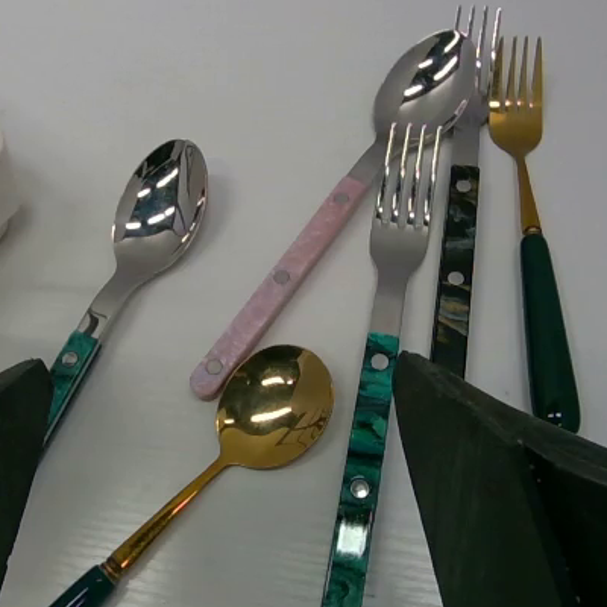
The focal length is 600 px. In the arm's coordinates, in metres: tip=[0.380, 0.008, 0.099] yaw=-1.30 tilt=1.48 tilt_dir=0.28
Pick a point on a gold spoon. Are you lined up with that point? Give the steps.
Gold spoon: at (267, 408)
Going straight down, the gripper lands at: (248, 463)
Error right in the picture ~ 0.008 m
Error up in the picture ~ 0.014 m
Picture right, in the arm's axes = (cos(yaw), sin(yaw)) = (cos(-1.30), sin(-1.30)) = (0.267, -0.964)
Picture up, in the arm's axes = (-sin(yaw), cos(yaw)) = (0.964, 0.267)
Move = error right * picture right + error up * picture up = 0.008 * (0.267, -0.964) + 0.014 * (0.964, 0.267) = (0.016, -0.004) m
New position = tip + move = (0.380, 0.008) + (0.016, -0.004) = (0.396, 0.004) m
Distance to move = sqrt(0.016**2 + (-0.004)**2) = 0.016 m
Lined up (within 0.02 m)? 0.016 < 0.02, so yes
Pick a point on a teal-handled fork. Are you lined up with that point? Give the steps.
Teal-handled fork: at (390, 275)
Going straight down, the gripper lands at: (248, 463)
Error right in the picture ~ 0.058 m
Error up in the picture ~ 0.075 m
Picture right, in the arm's axes = (cos(yaw), sin(yaw)) = (cos(-1.30), sin(-1.30)) = (0.267, -0.964)
Picture up, in the arm's axes = (-sin(yaw), cos(yaw)) = (0.964, 0.267)
Move = error right * picture right + error up * picture up = 0.058 * (0.267, -0.964) + 0.075 * (0.964, 0.267) = (0.088, -0.036) m
New position = tip + move = (0.380, 0.008) + (0.088, -0.036) = (0.468, -0.028) m
Distance to move = sqrt(0.088**2 + (-0.036)**2) = 0.095 m
Lined up (within 0.02 m)? 0.095 >= 0.02, so no
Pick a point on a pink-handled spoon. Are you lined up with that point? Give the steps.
Pink-handled spoon: at (361, 199)
Going straight down, the gripper lands at: (248, 463)
Error right in the picture ~ 0.052 m
Error up in the picture ~ 0.116 m
Picture right, in the arm's axes = (cos(yaw), sin(yaw)) = (cos(-1.30), sin(-1.30)) = (0.267, -0.964)
Picture up, in the arm's axes = (-sin(yaw), cos(yaw)) = (0.964, 0.267)
Move = error right * picture right + error up * picture up = 0.052 * (0.267, -0.964) + 0.116 * (0.964, 0.267) = (0.126, -0.019) m
New position = tip + move = (0.380, 0.008) + (0.126, -0.019) = (0.506, -0.011) m
Distance to move = sqrt(0.126**2 + (-0.019)**2) = 0.127 m
Lined up (within 0.02 m)? 0.127 >= 0.02, so no
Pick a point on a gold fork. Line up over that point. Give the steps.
Gold fork: at (530, 229)
Going straight down, the gripper lands at: (248, 463)
Error right in the picture ~ 0.116 m
Error up in the picture ~ 0.090 m
Picture right, in the arm's axes = (cos(yaw), sin(yaw)) = (cos(-1.30), sin(-1.30)) = (0.267, -0.964)
Picture up, in the arm's axes = (-sin(yaw), cos(yaw)) = (0.964, 0.267)
Move = error right * picture right + error up * picture up = 0.116 * (0.267, -0.964) + 0.090 * (0.964, 0.267) = (0.118, -0.088) m
New position = tip + move = (0.380, 0.008) + (0.118, -0.088) = (0.498, -0.080) m
Distance to move = sqrt(0.118**2 + (-0.088)**2) = 0.147 m
Already lined up (within 0.02 m)? 0.147 >= 0.02, so no
